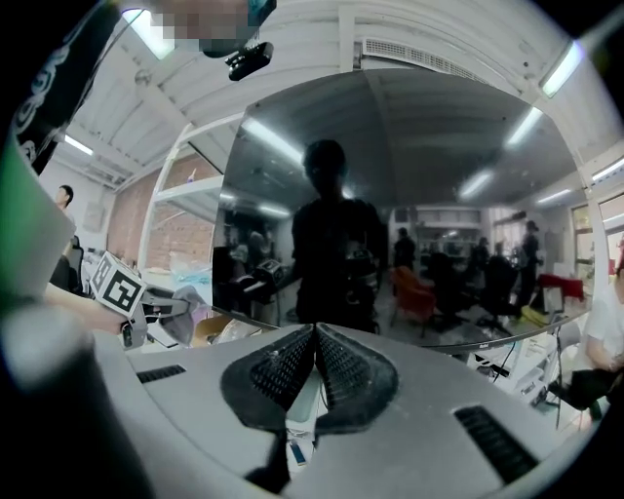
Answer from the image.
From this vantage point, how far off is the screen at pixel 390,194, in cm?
Close to 22.1 cm.
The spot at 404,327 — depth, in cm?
I'd estimate 20.1 cm.
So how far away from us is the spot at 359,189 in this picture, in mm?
About 238 mm from the camera.
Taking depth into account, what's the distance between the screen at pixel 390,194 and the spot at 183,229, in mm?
Approximately 1772 mm.
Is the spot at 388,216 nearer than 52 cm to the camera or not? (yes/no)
Yes
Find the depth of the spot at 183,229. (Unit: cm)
I'd estimate 120.0 cm.
